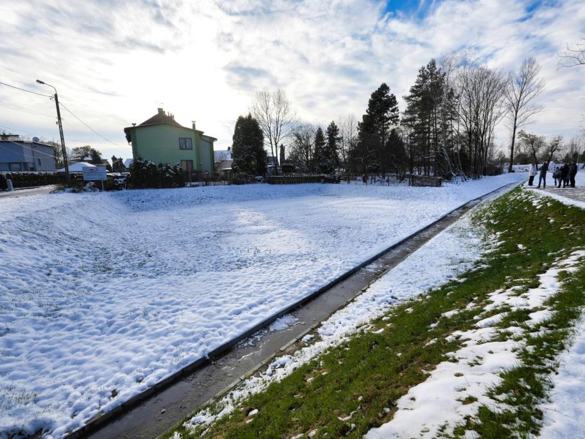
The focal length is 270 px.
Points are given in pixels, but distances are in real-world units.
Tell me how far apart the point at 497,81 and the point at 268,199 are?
3998 cm

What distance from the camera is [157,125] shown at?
36.6 meters

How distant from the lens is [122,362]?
17.3ft

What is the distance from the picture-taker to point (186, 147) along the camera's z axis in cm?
3811

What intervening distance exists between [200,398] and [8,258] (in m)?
8.15

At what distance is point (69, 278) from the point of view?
854cm

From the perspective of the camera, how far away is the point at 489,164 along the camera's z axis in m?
52.5

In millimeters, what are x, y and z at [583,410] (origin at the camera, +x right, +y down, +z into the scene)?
(2406, 1575, 2186)

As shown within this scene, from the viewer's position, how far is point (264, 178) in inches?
1340

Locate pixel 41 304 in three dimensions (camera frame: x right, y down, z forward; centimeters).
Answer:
(-625, 213, 692)

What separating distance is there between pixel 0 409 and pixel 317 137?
158ft

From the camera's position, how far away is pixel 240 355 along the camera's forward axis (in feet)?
18.4

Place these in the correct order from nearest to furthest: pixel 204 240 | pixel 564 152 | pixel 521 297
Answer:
pixel 521 297
pixel 204 240
pixel 564 152

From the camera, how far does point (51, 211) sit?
13.5 meters

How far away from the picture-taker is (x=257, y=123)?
40007 mm

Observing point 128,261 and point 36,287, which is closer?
point 36,287

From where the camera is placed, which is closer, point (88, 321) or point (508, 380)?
point (508, 380)

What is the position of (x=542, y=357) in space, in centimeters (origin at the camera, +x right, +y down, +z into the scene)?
(276, 152, 293)

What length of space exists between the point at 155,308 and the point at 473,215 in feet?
57.6

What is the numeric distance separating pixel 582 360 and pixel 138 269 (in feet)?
35.5

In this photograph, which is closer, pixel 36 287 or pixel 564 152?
pixel 36 287

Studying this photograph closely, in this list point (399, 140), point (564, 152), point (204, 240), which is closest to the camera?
point (204, 240)

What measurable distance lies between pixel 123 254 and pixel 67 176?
18.8 meters
